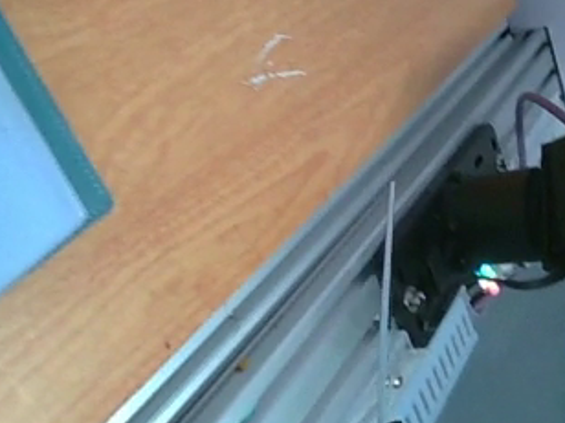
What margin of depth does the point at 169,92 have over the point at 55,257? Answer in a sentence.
The gap is 48 mm.
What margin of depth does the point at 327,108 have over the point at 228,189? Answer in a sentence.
The gap is 67 mm.
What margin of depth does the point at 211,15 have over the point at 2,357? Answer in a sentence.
The gap is 89 mm.
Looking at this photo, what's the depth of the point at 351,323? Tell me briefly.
About 391 mm.
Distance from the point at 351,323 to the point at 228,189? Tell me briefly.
Close to 112 mm.
